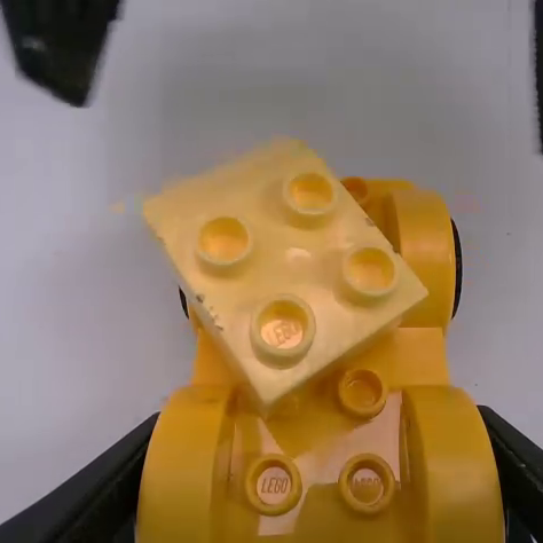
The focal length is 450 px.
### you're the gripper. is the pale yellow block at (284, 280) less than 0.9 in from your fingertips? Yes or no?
no

